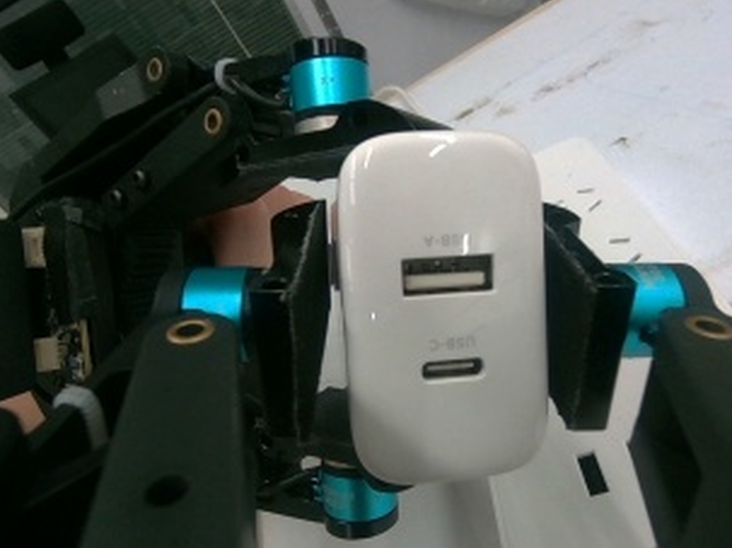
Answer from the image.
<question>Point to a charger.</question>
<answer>(438, 310)</answer>
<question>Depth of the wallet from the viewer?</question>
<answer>no wallet visible</answer>
